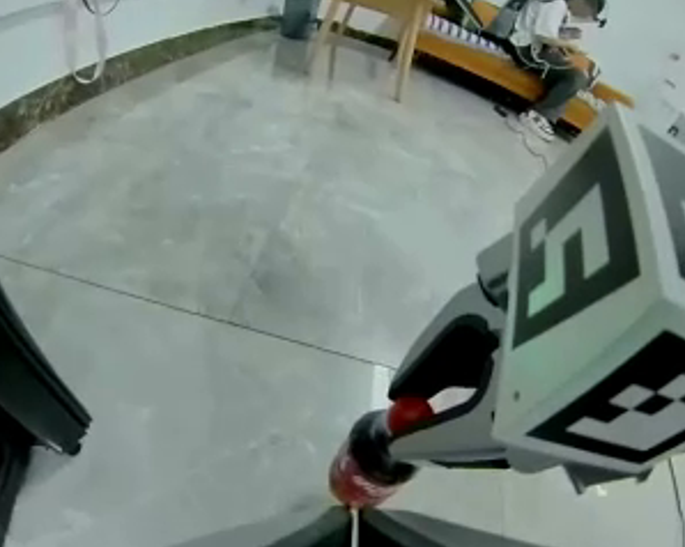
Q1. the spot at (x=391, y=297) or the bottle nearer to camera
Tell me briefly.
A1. The bottle is the nearer one.

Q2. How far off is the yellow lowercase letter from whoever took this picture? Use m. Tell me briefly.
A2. I can't tell, because I don't see any yellow lowercase letter.

